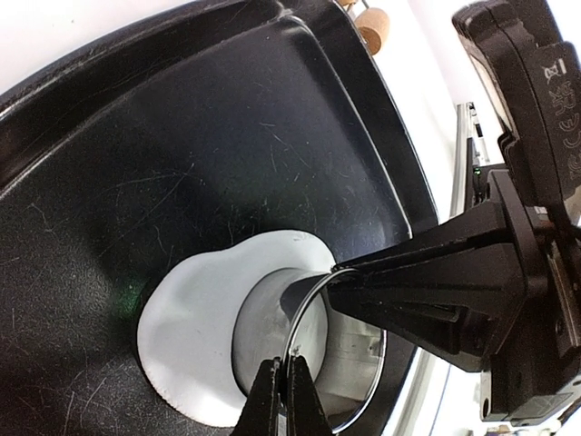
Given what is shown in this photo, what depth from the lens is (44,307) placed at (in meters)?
0.063

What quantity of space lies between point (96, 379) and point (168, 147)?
0.076 meters

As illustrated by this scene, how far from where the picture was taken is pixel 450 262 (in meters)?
0.099

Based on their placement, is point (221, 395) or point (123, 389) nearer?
point (123, 389)

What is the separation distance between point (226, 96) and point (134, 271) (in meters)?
0.071

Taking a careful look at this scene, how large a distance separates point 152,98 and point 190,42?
0.029 meters

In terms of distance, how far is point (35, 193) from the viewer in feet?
0.209

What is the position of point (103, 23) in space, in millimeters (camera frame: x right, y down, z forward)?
(-58, -62, 76)

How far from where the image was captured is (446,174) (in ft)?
1.141

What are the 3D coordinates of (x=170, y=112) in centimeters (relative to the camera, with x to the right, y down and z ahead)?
(-3.7, -3.3, 9.4)

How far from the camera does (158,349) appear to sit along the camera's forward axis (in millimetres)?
89

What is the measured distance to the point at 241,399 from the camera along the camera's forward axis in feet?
0.352

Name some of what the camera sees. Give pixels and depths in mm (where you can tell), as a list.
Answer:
- black tray [227, 135]: 111 mm
- round metal ring cutter [314, 362]

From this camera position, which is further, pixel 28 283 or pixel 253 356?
pixel 253 356

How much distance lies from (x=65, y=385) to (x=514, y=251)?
148mm

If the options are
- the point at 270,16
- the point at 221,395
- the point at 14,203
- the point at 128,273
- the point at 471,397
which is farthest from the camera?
the point at 471,397

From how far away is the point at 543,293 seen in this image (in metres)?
0.070

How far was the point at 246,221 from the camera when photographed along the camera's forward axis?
11.5cm
